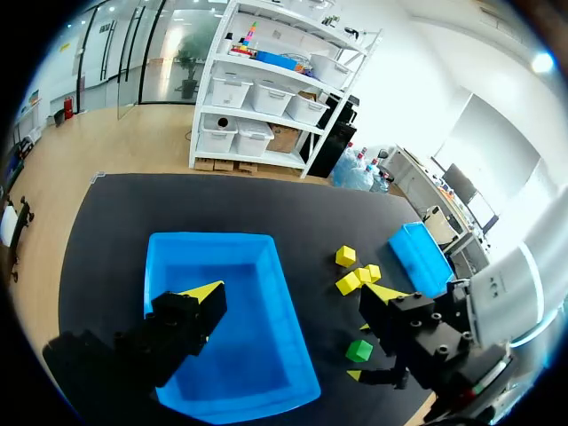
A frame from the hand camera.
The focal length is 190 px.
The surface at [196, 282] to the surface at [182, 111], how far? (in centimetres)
Close to 269.3 centimetres.
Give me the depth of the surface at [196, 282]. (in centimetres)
Around 23.5 centimetres.
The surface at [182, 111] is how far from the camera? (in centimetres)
Its depth is about 194.7 centimetres.
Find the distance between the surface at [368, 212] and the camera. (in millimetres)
565 millimetres.
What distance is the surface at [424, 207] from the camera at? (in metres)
It's roughly 2.526 metres from the lens.
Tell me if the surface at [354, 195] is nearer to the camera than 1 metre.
yes
